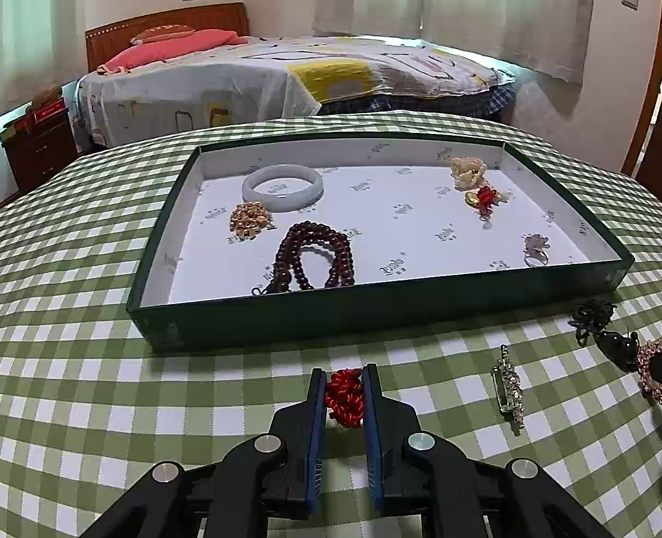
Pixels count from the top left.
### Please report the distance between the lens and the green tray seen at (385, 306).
0.161 metres

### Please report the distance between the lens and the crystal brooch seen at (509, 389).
0.137 metres

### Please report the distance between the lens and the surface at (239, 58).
0.707 metres

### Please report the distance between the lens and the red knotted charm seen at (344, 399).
0.120 metres

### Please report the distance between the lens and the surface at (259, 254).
0.221 metres

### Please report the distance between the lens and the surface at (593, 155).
1.281 metres

